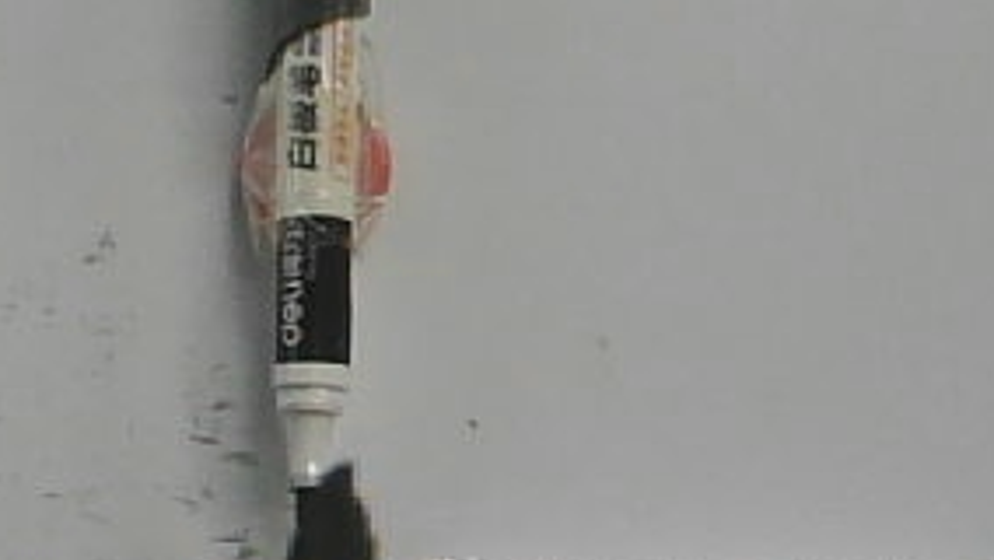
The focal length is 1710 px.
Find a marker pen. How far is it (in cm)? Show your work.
Position in the image: (313, 162)
Endpoints: (246, 152), (386, 152)
Apparent span = 386 - 246 = 140 px
Actual span ≈ 2.8 cm
Depth = focal length × actual span / apparent span = 1710 × 2.8 / 140 = 34.2 cm
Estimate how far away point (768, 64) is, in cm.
35.2
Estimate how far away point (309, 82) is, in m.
0.325
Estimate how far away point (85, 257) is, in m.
0.345
